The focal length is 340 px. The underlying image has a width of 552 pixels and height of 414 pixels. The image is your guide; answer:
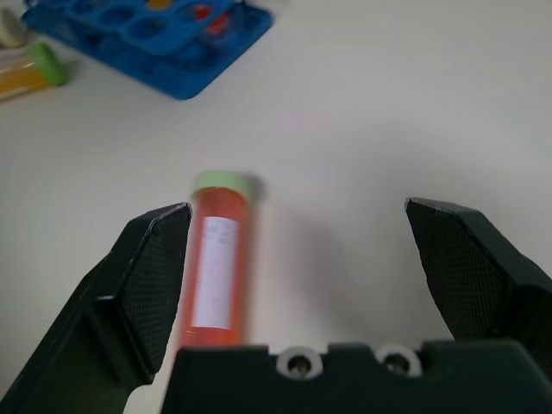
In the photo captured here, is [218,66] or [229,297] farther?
[218,66]

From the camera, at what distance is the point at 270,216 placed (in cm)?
20.8

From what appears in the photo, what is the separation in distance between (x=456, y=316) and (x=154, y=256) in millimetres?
69

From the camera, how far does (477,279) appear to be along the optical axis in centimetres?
6.9

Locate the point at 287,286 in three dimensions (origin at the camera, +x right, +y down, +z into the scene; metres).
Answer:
(0.009, 0.043, 0.185)

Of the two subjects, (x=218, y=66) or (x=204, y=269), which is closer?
(x=204, y=269)

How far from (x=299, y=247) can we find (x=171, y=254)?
0.119m

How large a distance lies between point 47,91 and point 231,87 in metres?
0.162

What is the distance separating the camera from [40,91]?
291 millimetres

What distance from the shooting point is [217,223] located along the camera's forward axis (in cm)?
18.3

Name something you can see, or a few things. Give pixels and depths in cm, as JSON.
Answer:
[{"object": "red tube", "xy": [217, 268], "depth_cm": 17.5}]

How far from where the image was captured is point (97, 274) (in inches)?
2.51

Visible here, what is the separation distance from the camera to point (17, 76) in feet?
0.906

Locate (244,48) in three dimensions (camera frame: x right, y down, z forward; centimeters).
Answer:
(-2.4, -13.8, 29.3)

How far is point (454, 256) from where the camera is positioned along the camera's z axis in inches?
3.02

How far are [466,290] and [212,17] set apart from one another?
0.850 ft

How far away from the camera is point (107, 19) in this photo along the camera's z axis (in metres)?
0.272

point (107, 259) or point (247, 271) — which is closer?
point (107, 259)
